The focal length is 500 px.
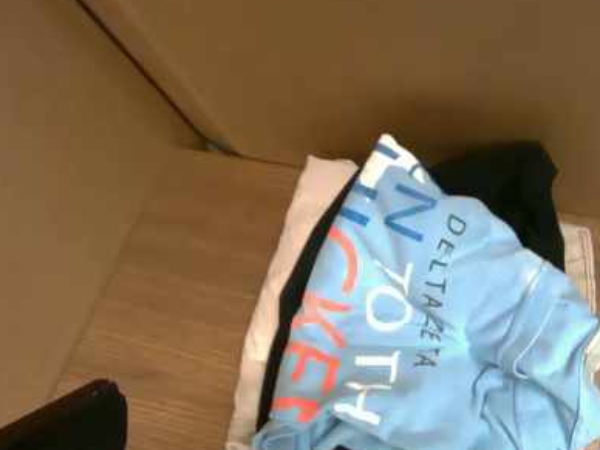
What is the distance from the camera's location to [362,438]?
332 millimetres

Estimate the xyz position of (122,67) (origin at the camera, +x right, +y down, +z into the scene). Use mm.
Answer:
(-181, -163, 550)

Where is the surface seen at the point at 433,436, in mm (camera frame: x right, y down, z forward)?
(83, 132, 302)

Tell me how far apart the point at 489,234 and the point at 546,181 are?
0.074 m

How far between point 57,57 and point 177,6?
15.8 centimetres

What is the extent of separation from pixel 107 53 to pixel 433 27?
13.98 inches

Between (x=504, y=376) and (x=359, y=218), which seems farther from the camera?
(x=359, y=218)

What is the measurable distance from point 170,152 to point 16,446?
58.9 centimetres

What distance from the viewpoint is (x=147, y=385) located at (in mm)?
513

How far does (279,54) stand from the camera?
1.310ft

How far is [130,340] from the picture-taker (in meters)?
0.540

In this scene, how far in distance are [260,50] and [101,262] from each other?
0.994ft

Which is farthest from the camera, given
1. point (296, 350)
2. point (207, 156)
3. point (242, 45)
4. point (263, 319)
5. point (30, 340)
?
point (207, 156)

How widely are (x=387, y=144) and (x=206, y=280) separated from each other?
0.264 meters

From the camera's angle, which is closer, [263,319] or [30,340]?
[263,319]

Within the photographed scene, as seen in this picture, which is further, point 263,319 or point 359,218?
point 263,319

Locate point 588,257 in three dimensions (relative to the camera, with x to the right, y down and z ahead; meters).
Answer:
(0.237, 0.027, 0.385)

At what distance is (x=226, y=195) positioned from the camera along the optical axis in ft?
1.946

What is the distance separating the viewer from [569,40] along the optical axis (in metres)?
0.280

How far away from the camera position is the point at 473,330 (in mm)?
330

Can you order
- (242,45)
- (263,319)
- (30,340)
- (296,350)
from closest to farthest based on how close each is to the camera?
1. (296,350)
2. (242,45)
3. (263,319)
4. (30,340)

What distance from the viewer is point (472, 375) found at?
0.323 meters

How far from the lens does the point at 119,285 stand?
57.4 cm
